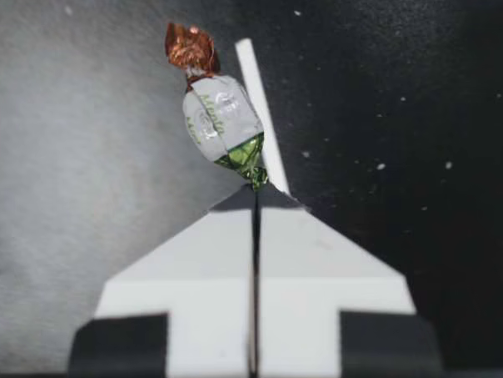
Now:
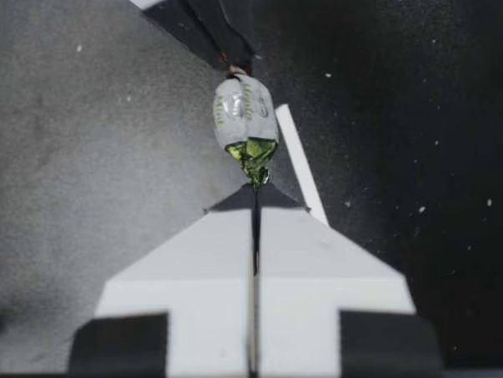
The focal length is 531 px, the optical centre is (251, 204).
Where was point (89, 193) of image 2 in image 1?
[15, 118]
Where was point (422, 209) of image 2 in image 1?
[381, 166]
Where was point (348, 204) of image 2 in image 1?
[306, 154]
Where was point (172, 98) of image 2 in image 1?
[120, 19]
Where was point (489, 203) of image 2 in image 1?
[448, 165]
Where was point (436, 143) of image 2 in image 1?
[403, 98]
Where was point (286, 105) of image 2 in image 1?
[248, 41]
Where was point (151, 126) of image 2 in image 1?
[93, 48]
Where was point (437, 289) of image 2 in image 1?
[388, 248]
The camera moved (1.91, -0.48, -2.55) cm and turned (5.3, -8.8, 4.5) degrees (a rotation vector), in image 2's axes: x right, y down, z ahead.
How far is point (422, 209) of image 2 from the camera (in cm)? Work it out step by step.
Match in image 1: (381, 166)
Lens distortion: small
Without the rotation = (381, 166) rotated by (-5.3, 8.8, -4.5) degrees = (469, 201)
Disparity in x = 469 - 422 = 47 px
Pixels from centre = 469 - 251 = 218 px
Depth = (focal length * move right - pixels from centre * move ahead) / disparity = (531 * 1.91 - 218 * (-2.55)) / 47 = (1014.21 - (-555.9)) / 47 = 1570.11 / 47 = 33.4 cm
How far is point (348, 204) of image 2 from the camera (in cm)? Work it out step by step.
Match in image 1: (306, 154)
Lens distortion: small
Without the rotation = (306, 154) rotated by (-5.3, 8.8, -4.5) degrees = (388, 195)
Disparity in x = 388 - 348 = 40 px
Pixels from centre = 388 - 251 = 137 px
Depth = (focal length * move right - pixels from centre * move ahead) / disparity = (531 * 1.91 - 137 * (-2.55)) / 40 = (1014.21 - (-349.35)) / 40 = 1363.56 / 40 = 34.1 cm
